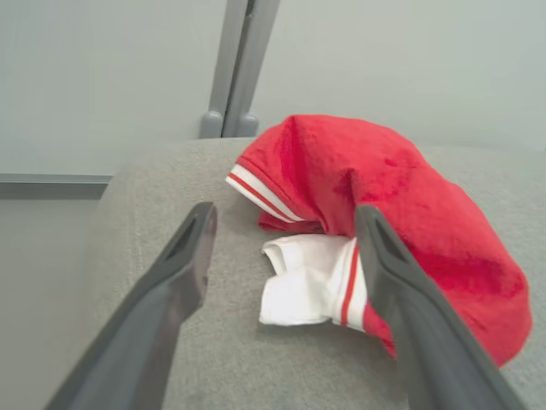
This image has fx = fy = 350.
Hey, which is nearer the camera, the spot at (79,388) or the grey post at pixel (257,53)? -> The spot at (79,388)
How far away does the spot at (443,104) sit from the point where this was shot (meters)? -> Roughly 0.791 m
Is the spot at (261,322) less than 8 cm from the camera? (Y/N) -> N
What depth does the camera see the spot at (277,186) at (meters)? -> Roughly 0.240 m
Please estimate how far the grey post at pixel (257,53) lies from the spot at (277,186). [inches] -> Roughly 16.7 in
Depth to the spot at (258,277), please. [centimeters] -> Roughly 24.4 cm
